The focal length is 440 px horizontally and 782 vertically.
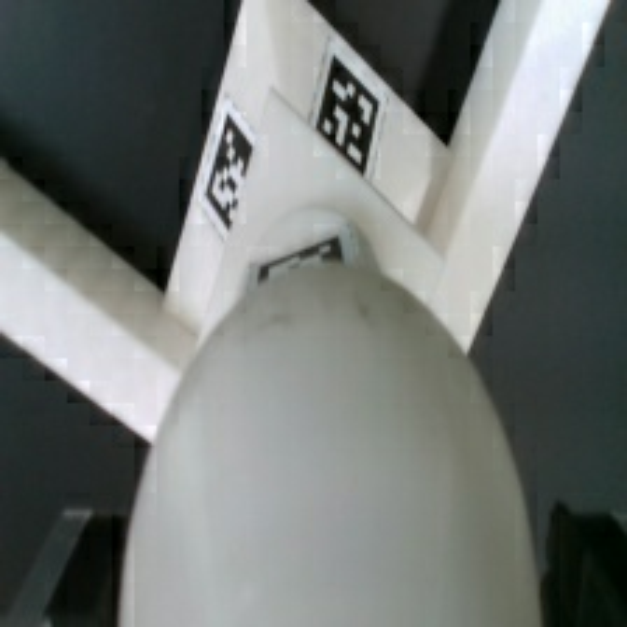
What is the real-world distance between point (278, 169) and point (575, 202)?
0.470ft

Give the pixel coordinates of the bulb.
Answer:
(337, 421)

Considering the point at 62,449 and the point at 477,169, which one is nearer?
the point at 477,169

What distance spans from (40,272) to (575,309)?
0.217 meters

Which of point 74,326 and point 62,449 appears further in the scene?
point 62,449

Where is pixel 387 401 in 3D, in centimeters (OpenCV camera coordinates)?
(0.8, 0.6, 5.1)

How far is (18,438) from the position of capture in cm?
19.5

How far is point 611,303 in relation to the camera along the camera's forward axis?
203 mm

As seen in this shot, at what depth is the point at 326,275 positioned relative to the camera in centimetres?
5.9

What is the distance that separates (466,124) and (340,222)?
0.084 meters

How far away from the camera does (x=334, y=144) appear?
0.156 metres

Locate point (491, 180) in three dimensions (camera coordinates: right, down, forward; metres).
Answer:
(0.060, -0.025, 0.154)

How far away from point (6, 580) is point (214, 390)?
0.714 ft

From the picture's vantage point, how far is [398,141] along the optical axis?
16.6 centimetres

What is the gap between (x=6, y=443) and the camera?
195mm

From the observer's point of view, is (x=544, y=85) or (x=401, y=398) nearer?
(x=401, y=398)

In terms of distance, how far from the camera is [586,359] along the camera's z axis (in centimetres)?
20.8

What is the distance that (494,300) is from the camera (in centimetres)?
19.8
